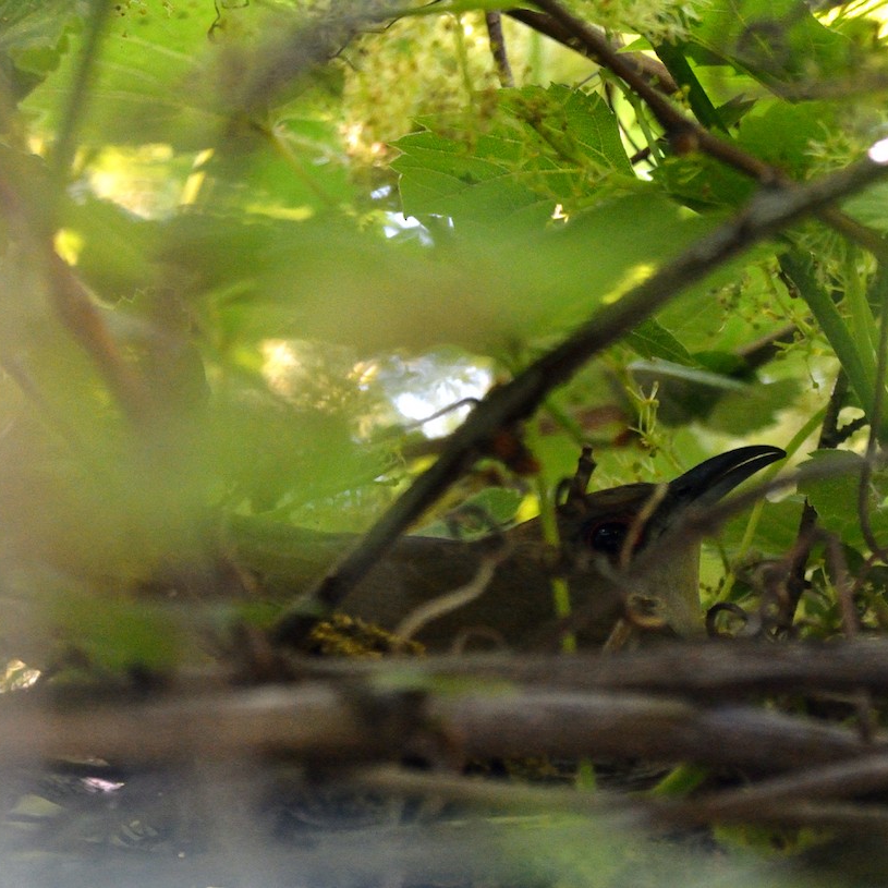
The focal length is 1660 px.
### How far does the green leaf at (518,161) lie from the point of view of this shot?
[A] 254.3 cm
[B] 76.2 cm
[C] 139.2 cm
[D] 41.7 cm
[D] 41.7 cm

